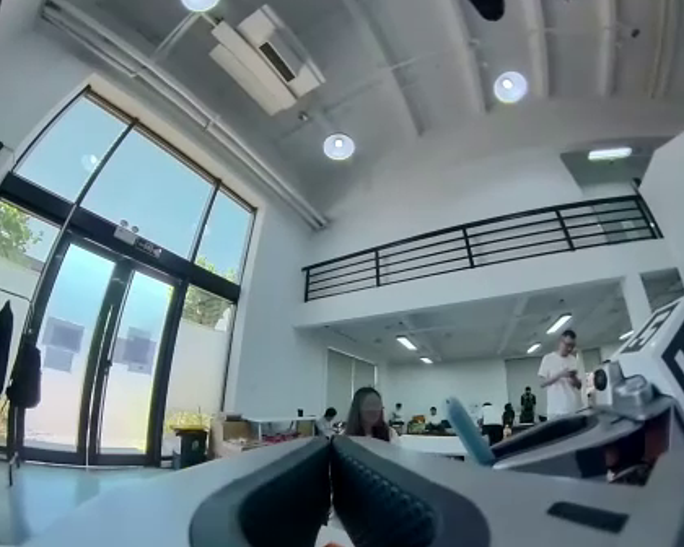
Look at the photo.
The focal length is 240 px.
Depth to point (342, 103), please.

Approx. 4.21 metres

Depth to point (165, 355), please.

Approx. 2.48 metres

Depth to point (266, 355), please.

Approx. 3.62 metres

Depth to point (145, 350), please.

Approx. 2.31 metres

Depth to point (391, 248), please.

Approx. 4.25 metres

Depth to point (310, 194), please.

Approx. 5.67 metres

Depth reading at point (197, 139)?

Approx. 3.30 metres

